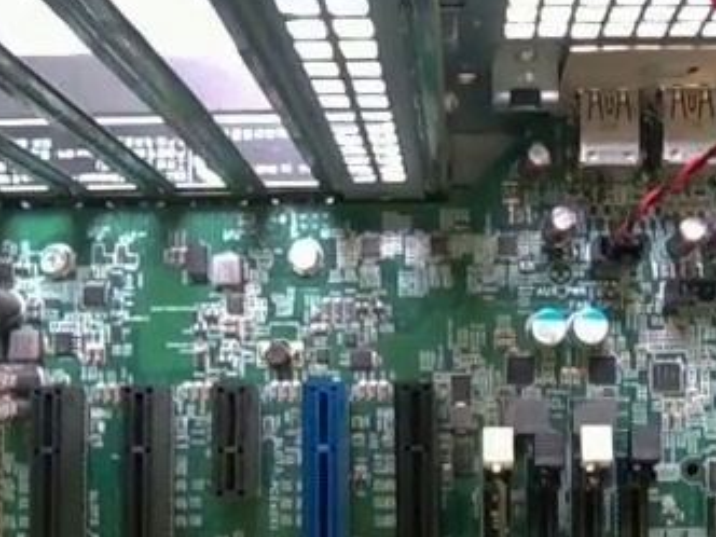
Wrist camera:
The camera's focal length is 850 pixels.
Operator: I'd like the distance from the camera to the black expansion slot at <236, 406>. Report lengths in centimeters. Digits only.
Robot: 19.0
